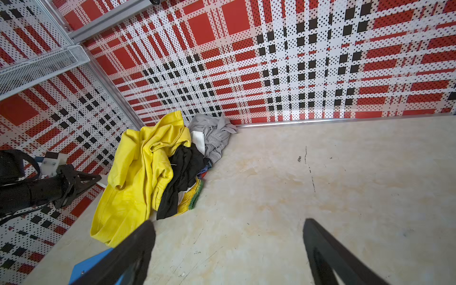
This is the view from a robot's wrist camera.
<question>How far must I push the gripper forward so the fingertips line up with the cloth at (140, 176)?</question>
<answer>11.7 in</answer>
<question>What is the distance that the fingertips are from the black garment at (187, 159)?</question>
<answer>15.2 in</answer>
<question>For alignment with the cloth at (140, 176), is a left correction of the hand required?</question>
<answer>yes</answer>
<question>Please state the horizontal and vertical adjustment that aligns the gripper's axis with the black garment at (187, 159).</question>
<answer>left 4.6 in / down 6.7 in</answer>
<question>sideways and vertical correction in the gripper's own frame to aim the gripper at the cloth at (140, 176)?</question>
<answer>left 9.8 in / down 7.9 in</answer>
